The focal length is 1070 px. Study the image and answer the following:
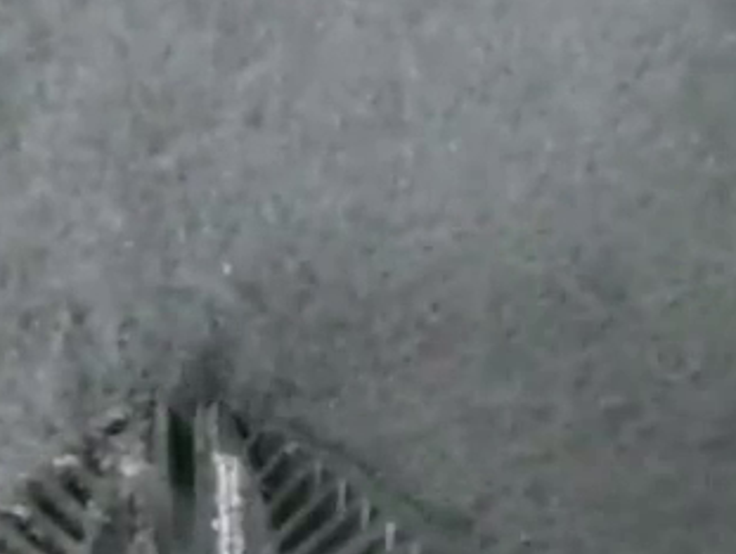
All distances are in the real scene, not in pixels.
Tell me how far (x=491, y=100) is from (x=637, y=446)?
4.2 centimetres

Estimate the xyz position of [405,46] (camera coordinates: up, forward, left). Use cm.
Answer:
(2.2, 10.4, -0.4)

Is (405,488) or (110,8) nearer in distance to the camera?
(110,8)

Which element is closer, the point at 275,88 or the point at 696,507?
the point at 275,88

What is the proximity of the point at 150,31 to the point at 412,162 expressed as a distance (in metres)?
0.029

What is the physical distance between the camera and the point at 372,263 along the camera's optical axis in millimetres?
111

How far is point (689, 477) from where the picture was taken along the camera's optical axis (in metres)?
0.123

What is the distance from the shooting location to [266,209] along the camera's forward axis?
10.8cm

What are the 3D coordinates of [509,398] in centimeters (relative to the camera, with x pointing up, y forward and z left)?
(-1.3, 11.8, -1.5)

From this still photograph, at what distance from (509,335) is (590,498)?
22mm

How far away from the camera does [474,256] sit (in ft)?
0.365

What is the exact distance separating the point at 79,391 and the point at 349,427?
1.16 inches

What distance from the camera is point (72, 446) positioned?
114 mm

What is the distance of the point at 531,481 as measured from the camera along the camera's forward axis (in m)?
0.121

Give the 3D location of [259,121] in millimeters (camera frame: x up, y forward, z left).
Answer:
(15, 105, 11)

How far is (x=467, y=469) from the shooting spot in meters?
0.120

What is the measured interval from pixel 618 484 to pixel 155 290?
0.182ft

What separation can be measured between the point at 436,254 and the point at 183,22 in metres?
0.034

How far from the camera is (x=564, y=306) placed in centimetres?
11.4

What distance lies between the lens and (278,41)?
10.2cm
